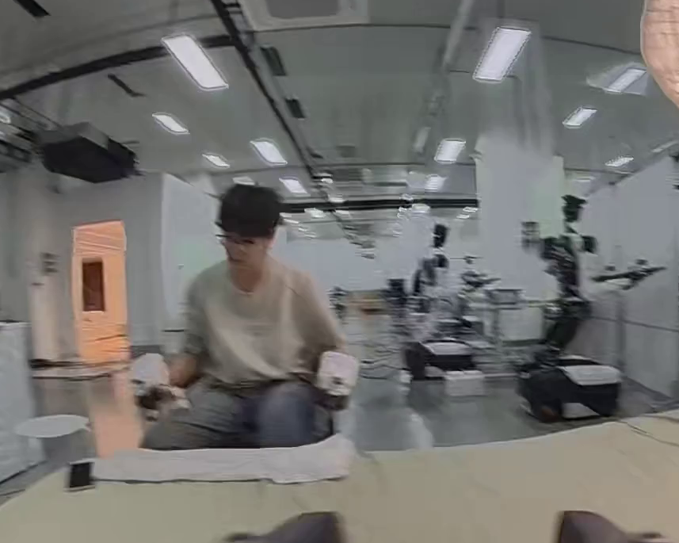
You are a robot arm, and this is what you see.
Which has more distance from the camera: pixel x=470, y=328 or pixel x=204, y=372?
Pixel x=470, y=328 is deeper.
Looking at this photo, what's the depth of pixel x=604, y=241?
Looks like 3.55 m.
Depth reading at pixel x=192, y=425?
Roughly 1.33 m.
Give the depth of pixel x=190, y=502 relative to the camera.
It's 0.88 m away.
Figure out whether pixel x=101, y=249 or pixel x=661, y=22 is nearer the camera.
Pixel x=661, y=22 sits closer.
